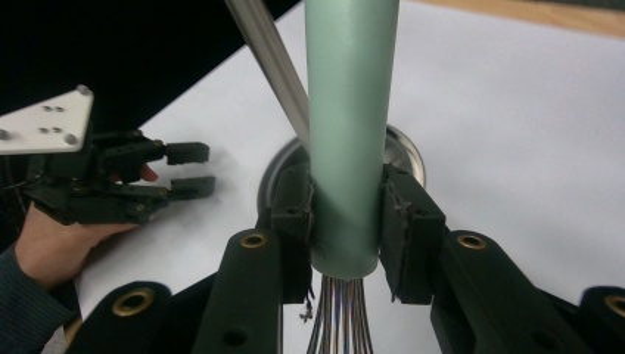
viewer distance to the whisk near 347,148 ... 8.6cm
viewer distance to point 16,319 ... 27.2cm
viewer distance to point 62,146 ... 21.5cm
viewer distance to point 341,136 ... 8.5cm
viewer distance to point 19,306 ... 27.3cm
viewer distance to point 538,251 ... 20.0cm
